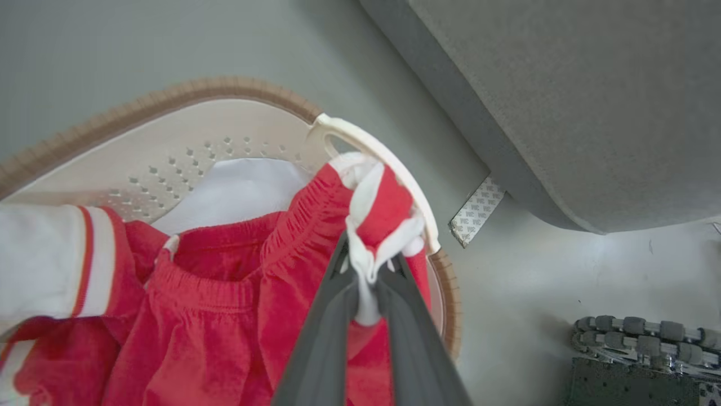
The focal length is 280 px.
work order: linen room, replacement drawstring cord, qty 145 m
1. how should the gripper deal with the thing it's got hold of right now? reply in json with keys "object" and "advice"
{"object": "red and white clothing", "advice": "keep a firm pinch on the fabric and lift slowly so it doesn't snag on the rim or drag other pieces along"}
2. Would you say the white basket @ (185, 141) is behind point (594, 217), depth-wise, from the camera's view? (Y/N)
N
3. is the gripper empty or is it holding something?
it's closed on a bit of white fabric, so it's holding something.
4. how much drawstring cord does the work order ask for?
it asks for 145 m of drawstring cord.
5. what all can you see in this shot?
there's a basket with red and white clothes in it, a gripper pinching some fabric, a grey block-like thing with a patterned strip by it, and part of a wheel with black rollers on a pale floor.
